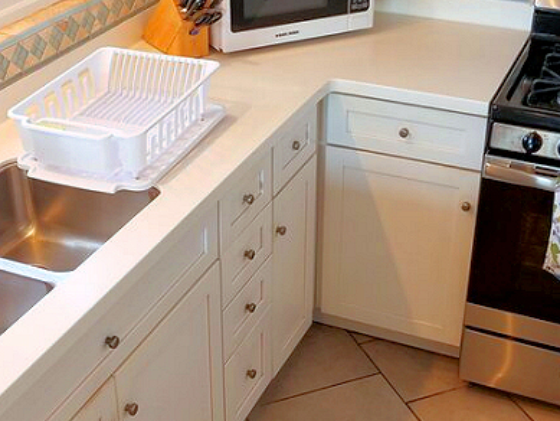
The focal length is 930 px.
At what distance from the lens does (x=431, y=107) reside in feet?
7.76

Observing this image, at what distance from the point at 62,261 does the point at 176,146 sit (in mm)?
346

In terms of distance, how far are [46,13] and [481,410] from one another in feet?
5.21

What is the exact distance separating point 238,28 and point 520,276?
0.99m

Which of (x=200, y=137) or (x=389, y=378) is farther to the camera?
(x=389, y=378)

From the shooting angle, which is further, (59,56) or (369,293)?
(369,293)

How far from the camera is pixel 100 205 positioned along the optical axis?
6.44 feet

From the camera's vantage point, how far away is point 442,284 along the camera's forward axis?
2.63 metres

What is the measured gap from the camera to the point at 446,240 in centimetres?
255

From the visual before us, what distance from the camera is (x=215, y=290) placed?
2.09 m

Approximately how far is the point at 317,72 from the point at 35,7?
2.43ft

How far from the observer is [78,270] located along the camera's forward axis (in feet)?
5.43

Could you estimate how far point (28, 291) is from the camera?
1.66 meters

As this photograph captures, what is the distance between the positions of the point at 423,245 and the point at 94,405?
119 cm

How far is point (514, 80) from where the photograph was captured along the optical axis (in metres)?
2.41

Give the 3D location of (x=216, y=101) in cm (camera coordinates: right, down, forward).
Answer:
(-16, -27, 230)

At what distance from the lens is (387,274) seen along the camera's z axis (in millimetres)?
2689

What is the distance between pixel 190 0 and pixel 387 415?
1.25 m

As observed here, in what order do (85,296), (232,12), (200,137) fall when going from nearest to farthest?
(85,296)
(200,137)
(232,12)

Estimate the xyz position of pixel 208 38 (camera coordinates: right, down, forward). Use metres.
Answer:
(-0.20, -0.47, 2.55)

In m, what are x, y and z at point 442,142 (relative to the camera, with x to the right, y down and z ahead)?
(0.42, -0.18, 2.41)

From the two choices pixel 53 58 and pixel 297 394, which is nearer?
pixel 53 58

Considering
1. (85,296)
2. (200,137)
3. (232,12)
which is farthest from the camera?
(232,12)
